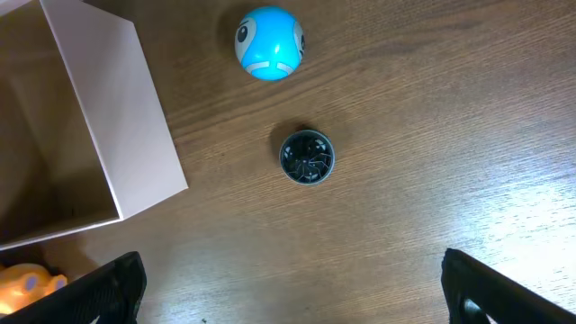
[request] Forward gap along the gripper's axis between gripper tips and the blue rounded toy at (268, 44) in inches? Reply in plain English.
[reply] Depth-wise, along the approach, the blue rounded toy at (268, 44) lies in front of the fingers by 6.9 inches.
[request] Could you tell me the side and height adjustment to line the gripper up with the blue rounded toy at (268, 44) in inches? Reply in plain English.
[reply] The sideways and vertical offset from the gripper's axis to the blue rounded toy at (268, 44) is 0.6 inches to the left and 2.3 inches up.
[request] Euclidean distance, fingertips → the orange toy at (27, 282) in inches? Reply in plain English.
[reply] Distance from the fingertips to the orange toy at (27, 282): 16.6 inches.
